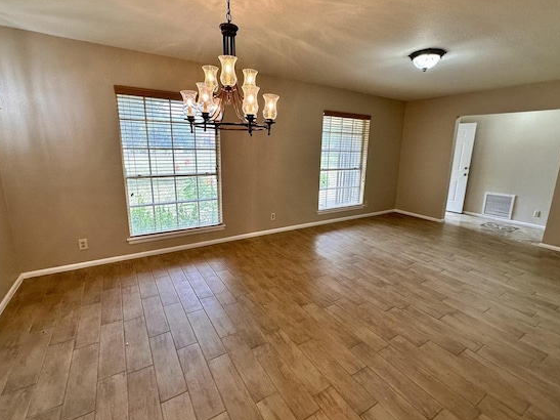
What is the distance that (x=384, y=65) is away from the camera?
10.3 feet

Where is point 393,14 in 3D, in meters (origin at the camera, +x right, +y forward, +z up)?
(0.92, 1.95, 1.57)

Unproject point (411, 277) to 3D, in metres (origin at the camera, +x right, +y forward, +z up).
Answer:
(1.54, 2.94, -0.78)

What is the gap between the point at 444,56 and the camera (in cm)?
279

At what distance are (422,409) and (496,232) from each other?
4.59m

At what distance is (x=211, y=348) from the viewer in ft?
6.21

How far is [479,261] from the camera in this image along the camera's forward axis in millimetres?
3354

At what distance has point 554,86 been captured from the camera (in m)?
3.52

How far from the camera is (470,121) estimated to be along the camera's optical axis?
19.0 ft

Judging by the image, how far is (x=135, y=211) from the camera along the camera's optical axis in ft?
10.8

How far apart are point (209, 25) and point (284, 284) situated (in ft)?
8.61

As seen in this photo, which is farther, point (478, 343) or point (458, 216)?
point (458, 216)

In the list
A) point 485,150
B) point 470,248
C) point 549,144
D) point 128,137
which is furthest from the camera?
point 485,150

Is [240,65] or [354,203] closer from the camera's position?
[240,65]

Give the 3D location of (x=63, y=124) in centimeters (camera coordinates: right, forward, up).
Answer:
(-231, 273, 92)

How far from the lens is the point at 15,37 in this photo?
2.42m

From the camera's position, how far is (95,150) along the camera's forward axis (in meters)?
2.91

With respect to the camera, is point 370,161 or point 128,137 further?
point 370,161

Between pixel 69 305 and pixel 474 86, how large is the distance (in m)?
6.11

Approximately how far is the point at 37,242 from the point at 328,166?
4.26 metres

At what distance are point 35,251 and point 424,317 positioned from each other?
4.03 metres

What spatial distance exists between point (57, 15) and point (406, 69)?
3768 millimetres

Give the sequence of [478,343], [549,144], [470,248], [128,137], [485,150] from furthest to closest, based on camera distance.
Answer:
[485,150]
[549,144]
[470,248]
[128,137]
[478,343]
